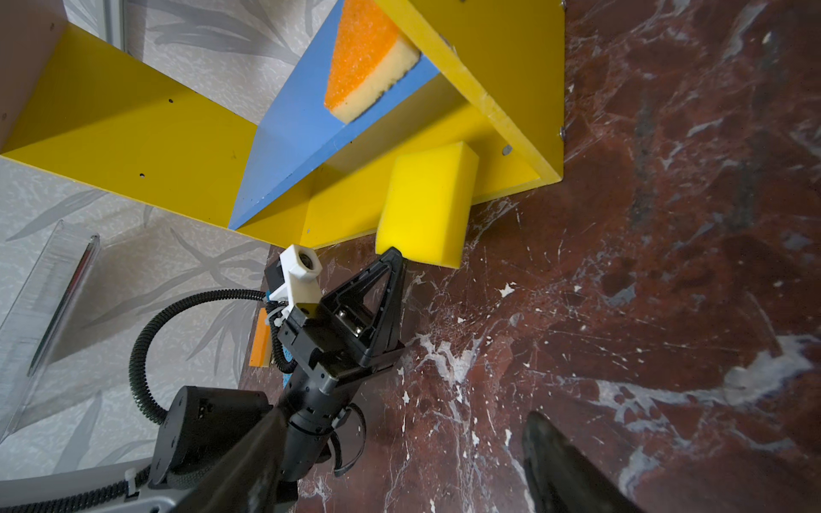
Q1. Calculate the gripper-frame translation, excluding approach, that aligns the gripper with the blue board near x=300, y=136. Use a full sentence.
A1. To center the blue board near x=300, y=136 on the tool axis, the gripper moves 0.096 m left and 0.060 m up.

Q2. Lateral offset direction of the thick yellow foam block near x=423, y=223 relative to the TCP: left or right? Use a full sentence.
A2. Relative to the end effector, the thick yellow foam block near x=423, y=223 falls on the right.

Q3. How far forward must the end effector still travel before its fingertips come level with the thick yellow foam block near x=423, y=223? Use a full sentence.
A3. The remaining forward travel before the fingers are even with the thick yellow foam block near x=423, y=223 is 0.150 m.

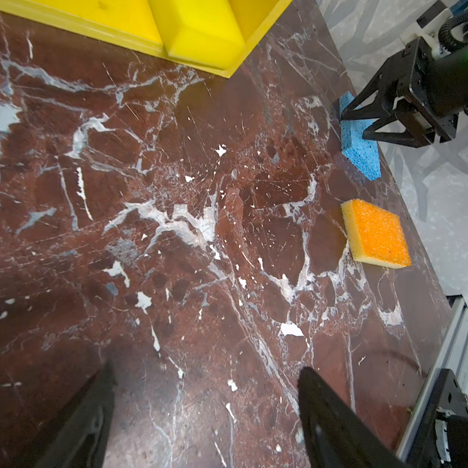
Q4. Calculate the gripper-frame translation, excluding approach, that aligns the gripper with the blue sponge near x=359, y=150. Use a full sentence.
A4. To center the blue sponge near x=359, y=150 on the tool axis, the gripper moves 0.229 m right and 0.017 m up.

Q5. Lateral offset direction of the thick yellow sponge near x=372, y=225 relative to the TCP: left or right? Use a full sentence.
A5. Relative to the end effector, the thick yellow sponge near x=372, y=225 falls on the right.

Q6. How far forward must the end effector still travel before its fingertips come level with the blue sponge near x=359, y=150? Use a full sentence.
A6. The remaining forward travel before the fingers are even with the blue sponge near x=359, y=150 is 0.327 m.

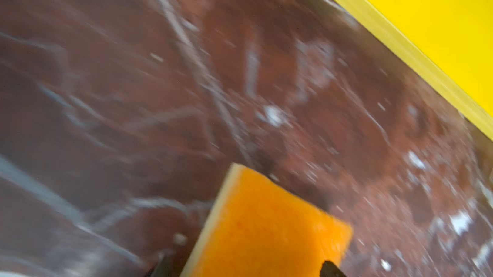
Q7. Calculate the gripper-frame translation, excluding approach, that aligns the gripper with the yellow block near x=456, y=24. Use a full sentence.
A7. To center the yellow block near x=456, y=24 on the tool axis, the gripper moves 0.146 m right and 0.101 m up.

Q8. How far forward must the end effector still travel before its fingertips come level with the yellow block near x=456, y=24? Use a full sentence.
A8. The remaining forward travel before the fingers are even with the yellow block near x=456, y=24 is 0.098 m.

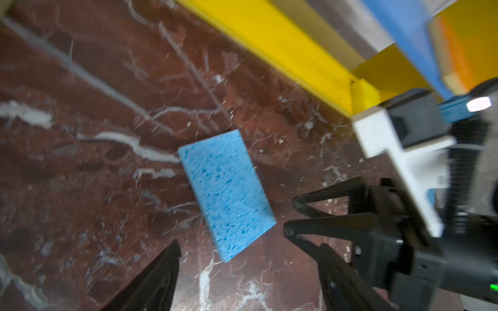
Q9. Calculate the gripper-frame translation, excluding approach, that aligns the gripper with the yellow block near x=251, y=21. Use a full sentence.
A9. To center the yellow block near x=251, y=21 on the tool axis, the gripper moves 0.010 m right and 0.142 m up.

Q10. How far forward must the end effector still travel before its fingertips come level with the yellow block near x=251, y=21? Use a full sentence.
A10. The remaining forward travel before the fingers are even with the yellow block near x=251, y=21 is 0.284 m.

